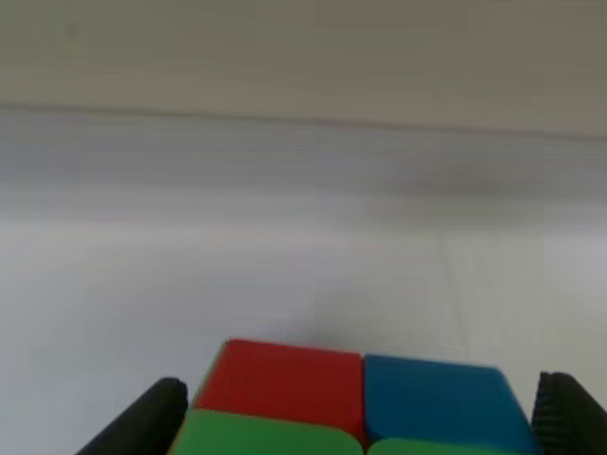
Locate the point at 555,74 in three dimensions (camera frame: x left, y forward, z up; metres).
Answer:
(-0.124, 0.283, 0.075)

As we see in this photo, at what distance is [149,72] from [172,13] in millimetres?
33

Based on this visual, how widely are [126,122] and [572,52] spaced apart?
8.37 inches

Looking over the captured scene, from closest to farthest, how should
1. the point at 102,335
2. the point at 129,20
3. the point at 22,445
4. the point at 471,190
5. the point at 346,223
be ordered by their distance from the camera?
the point at 22,445 → the point at 102,335 → the point at 129,20 → the point at 346,223 → the point at 471,190

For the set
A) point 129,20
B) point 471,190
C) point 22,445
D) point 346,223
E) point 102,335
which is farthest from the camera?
point 471,190

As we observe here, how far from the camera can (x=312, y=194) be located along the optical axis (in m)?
0.268

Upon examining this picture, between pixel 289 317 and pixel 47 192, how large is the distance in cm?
11.4

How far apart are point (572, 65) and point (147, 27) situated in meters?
0.198

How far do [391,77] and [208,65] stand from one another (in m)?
0.085

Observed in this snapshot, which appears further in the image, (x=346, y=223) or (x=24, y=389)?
(x=346, y=223)

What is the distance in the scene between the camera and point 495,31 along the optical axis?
0.847 feet

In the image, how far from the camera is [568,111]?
0.306 meters

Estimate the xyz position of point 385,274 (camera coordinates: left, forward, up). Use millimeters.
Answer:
(-35, 249, -20)

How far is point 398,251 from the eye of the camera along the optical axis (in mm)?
257

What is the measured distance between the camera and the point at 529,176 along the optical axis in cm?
29.8

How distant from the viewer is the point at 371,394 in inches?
3.27

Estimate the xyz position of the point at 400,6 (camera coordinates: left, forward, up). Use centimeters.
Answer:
(-4.1, 24.3, 9.3)

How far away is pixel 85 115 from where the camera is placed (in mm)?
273

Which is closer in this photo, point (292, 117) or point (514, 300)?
point (514, 300)

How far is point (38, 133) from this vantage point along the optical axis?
0.263m

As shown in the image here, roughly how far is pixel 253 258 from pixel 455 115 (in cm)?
13.5

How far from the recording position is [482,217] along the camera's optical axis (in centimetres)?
27.6

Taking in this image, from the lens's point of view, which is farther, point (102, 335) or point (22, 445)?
point (102, 335)
